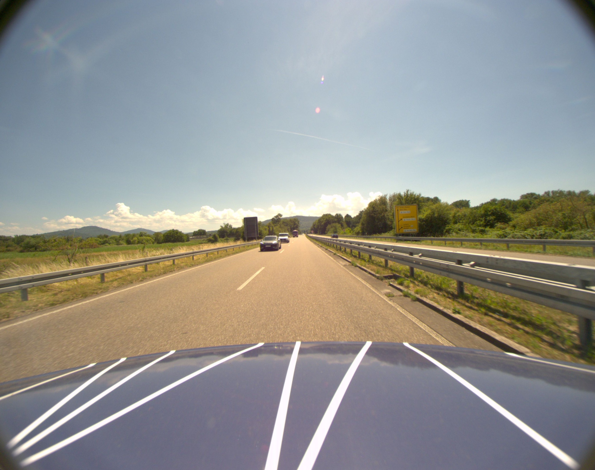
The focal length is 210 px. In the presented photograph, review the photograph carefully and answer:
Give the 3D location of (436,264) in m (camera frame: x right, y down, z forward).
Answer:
(3.37, 0.66, 5.11)

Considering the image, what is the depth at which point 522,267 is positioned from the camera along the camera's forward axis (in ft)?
29.6

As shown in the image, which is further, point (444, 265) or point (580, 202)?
point (580, 202)

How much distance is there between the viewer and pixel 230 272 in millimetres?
9766

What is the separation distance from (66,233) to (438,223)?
3965 centimetres

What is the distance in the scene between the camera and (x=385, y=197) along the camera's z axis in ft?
168

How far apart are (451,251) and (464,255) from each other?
303cm

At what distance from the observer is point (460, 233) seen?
2542 centimetres

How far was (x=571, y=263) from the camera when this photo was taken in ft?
30.6

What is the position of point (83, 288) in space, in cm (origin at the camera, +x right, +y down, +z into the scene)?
(-687, 164, 668)

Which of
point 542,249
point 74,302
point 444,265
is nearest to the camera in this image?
point 444,265

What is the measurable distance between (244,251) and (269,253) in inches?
183

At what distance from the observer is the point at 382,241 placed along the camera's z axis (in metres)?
34.3

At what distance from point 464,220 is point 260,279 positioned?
35.1 metres

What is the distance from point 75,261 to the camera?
16391 millimetres

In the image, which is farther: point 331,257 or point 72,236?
point 72,236

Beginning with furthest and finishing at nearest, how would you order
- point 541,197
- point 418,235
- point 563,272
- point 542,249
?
point 418,235 → point 541,197 → point 542,249 → point 563,272

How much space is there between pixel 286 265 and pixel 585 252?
16147 mm

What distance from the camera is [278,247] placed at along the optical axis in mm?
20895

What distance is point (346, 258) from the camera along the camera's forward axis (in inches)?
527

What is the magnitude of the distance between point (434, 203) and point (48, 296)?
52.4m

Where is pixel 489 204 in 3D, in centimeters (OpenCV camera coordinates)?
(2691, -458, 2942)

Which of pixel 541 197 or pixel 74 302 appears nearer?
pixel 74 302
